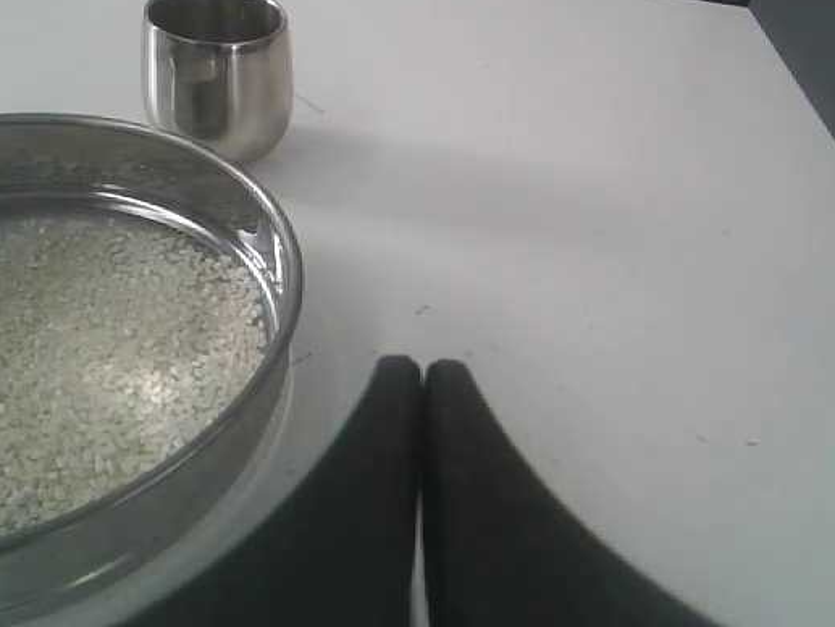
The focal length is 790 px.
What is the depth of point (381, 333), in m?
0.344
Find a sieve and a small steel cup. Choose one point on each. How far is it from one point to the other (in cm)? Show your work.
Sieve: at (25, 202), depth ≈ 36.9 cm
Small steel cup: at (239, 78), depth ≈ 38.1 cm
Gap in the image plane ≈ 11.3 cm
Depth gap = 38.1 - 36.9 = 1.2 cm
Distance = √(gap in the image plane² + depth gap²) = √(11.3² + 1.2²) = 11.4 cm
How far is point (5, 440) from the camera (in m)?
0.276
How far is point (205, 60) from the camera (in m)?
0.371
